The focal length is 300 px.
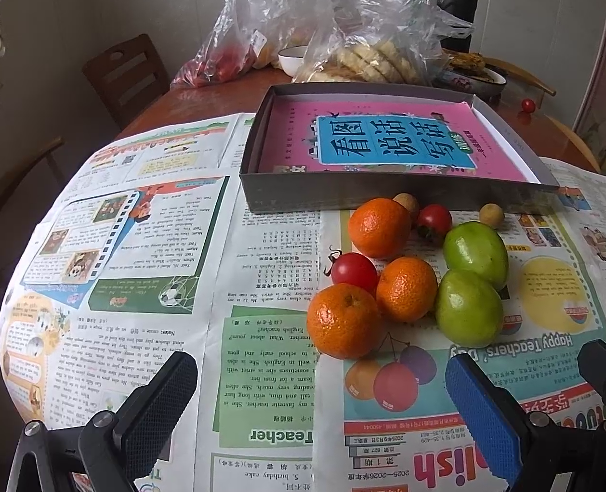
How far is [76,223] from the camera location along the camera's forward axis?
0.273 m

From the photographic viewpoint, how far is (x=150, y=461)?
0.200ft

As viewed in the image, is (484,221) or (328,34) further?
(328,34)

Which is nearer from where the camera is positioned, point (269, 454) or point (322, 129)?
point (269, 454)

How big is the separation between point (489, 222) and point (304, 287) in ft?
0.542

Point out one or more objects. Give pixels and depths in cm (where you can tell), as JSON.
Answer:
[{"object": "lone tomato", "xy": [528, 105], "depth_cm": 42.9}, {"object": "black flask", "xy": [457, 3]}, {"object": "shallow grey box", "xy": [378, 193]}]

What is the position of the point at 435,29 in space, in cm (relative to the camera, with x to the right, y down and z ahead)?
(21.0, -36.9, 36.2)

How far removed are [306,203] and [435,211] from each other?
10.2 centimetres

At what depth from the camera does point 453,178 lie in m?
0.213

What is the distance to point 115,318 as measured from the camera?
0.617ft

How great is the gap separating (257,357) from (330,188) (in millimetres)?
136

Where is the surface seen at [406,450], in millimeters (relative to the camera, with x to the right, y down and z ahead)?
(53, 107, 122)

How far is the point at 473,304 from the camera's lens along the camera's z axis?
5.61 inches

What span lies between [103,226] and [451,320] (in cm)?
32.0

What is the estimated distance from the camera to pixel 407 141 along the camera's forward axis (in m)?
0.301

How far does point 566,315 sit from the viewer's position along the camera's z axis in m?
0.161

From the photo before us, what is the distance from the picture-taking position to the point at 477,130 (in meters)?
0.325

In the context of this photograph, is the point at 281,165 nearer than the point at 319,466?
No
